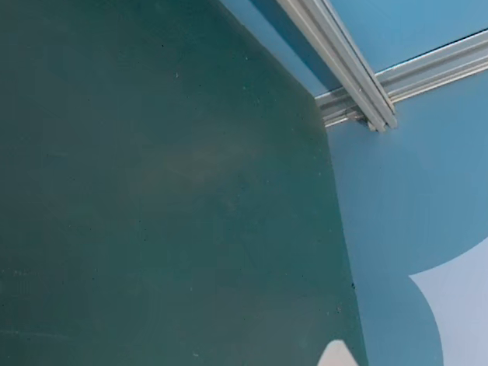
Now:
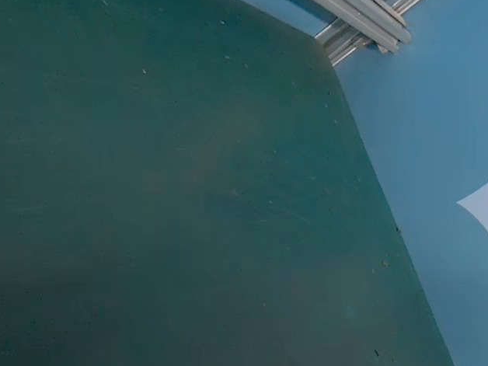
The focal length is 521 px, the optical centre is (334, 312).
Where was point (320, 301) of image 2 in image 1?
[280, 323]
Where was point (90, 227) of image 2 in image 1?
[110, 189]
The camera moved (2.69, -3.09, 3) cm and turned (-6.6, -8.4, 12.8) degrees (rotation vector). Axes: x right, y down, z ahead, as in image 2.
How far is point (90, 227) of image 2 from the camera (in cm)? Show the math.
Same point in image 1: (110, 189)
Lens distortion: small, but non-square pixels can throw off triangulation
Estimated depth ≈ 25.6 cm
